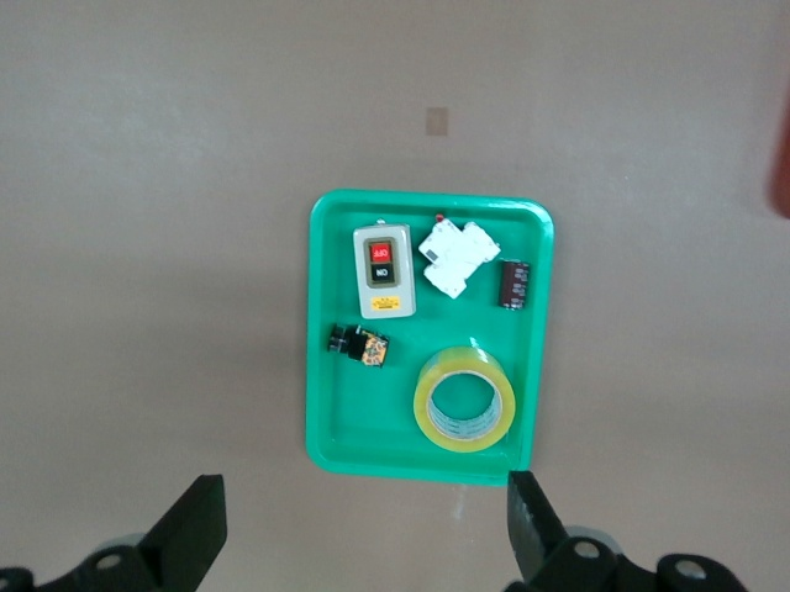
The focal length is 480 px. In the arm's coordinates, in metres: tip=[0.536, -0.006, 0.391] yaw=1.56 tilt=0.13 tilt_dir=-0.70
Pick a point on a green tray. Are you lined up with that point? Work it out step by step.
Green tray: pixel (328, 370)
Going straight down, the gripper lands at: (416, 297)
Gap right in the picture ≈ -0.106 m
Gap up in the picture ≈ -0.092 m
Picture right, in the arm's axes = (cos(yaw), sin(yaw)) = (cos(1.56), sin(1.56)) = (0.011, 1.000)
Picture up, in the arm's axes = (-sin(yaw), cos(yaw)) = (-1.000, 0.011)
Move = gap right · picture right + gap up · picture up = -0.106 · (0.011, 1.000) + (-0.092) · (-1.000, 0.011) = (0.091, -0.107) m
New position = tip + move = (0.536, -0.006) + (0.091, -0.107) = (0.627, -0.113) m
Length of the move = √(0.091² + (-0.107)²) = 0.140 m
Lined up (within 0.02 m)? 0.140 ≥ 0.02, so no
